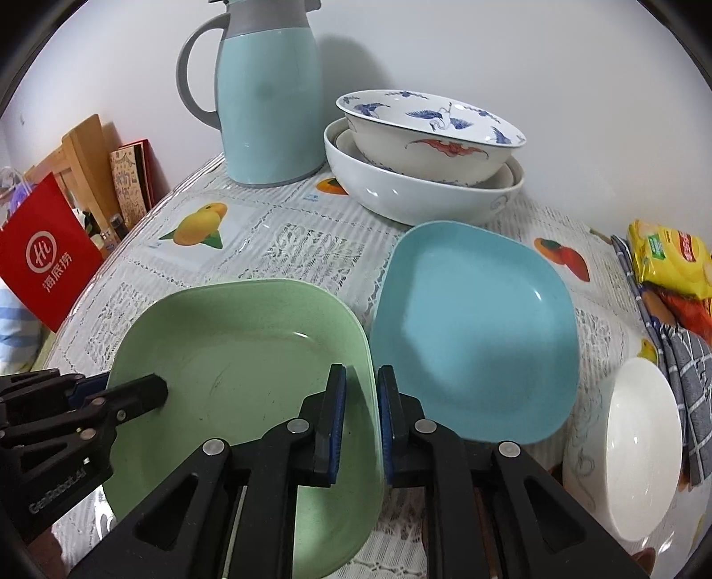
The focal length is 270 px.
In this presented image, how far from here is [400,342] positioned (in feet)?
0.52

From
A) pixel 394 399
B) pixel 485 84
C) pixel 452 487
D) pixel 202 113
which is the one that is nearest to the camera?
pixel 452 487

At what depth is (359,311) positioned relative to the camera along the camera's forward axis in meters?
0.18

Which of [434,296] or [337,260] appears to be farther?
[337,260]

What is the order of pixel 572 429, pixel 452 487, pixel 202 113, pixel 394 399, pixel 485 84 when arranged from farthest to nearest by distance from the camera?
pixel 485 84
pixel 202 113
pixel 572 429
pixel 394 399
pixel 452 487

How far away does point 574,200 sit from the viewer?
0.959 feet

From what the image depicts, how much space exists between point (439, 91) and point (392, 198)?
0.21 metres

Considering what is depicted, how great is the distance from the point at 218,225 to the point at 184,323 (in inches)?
5.12

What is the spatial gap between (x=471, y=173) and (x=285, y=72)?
0.648ft

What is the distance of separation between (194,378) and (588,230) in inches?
19.00

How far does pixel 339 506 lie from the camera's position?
0.306ft

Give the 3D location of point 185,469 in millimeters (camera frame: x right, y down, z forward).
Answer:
(-47, 44, 52)

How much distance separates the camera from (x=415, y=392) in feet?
0.48

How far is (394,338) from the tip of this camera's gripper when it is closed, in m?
0.04

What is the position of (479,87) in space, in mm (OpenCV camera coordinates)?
(145, -264, 235)

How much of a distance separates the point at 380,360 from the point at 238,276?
127 millimetres

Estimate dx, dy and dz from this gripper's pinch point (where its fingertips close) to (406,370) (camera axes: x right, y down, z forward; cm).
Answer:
(2.5, 0.1, 2.3)

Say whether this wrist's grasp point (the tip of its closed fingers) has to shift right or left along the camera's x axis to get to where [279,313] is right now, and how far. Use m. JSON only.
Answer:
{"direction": "left", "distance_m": 0.045}

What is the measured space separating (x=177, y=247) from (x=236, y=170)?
118 millimetres

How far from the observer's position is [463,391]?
14.8 cm

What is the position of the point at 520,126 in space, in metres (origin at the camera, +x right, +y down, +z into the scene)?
(0.204, -0.228, 0.253)

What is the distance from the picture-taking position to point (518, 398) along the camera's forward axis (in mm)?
144

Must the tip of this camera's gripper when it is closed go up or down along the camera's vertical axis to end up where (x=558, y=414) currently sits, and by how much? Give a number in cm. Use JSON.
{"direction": "down", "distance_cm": 3.0}

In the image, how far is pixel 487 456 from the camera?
0.07m

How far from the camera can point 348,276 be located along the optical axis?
0.654ft

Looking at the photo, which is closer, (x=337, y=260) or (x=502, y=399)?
(x=502, y=399)

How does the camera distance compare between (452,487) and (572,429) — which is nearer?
(452,487)
